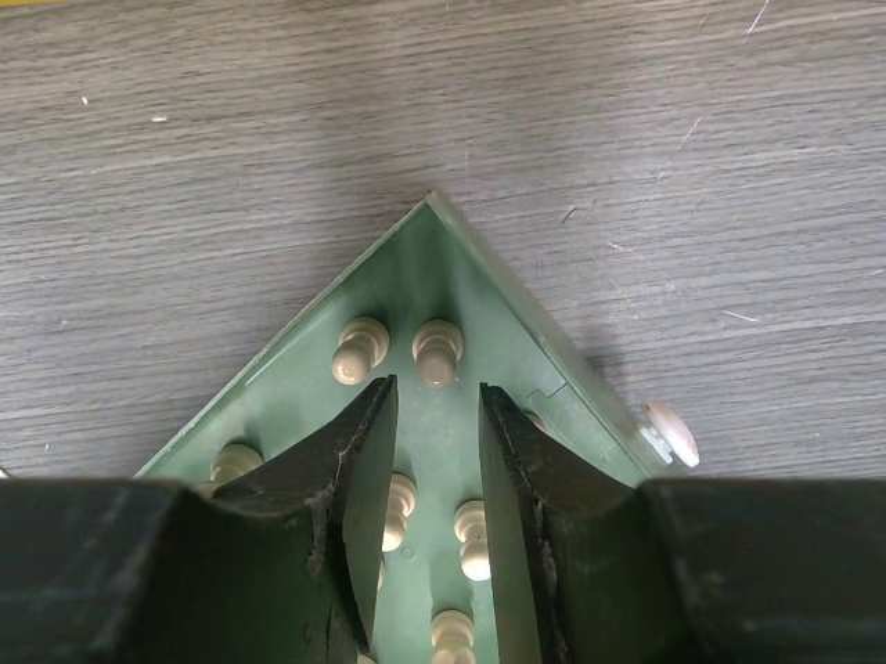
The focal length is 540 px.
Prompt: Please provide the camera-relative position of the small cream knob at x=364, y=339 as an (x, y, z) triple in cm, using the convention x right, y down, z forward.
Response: (-2.4, 0.2, 16.0)

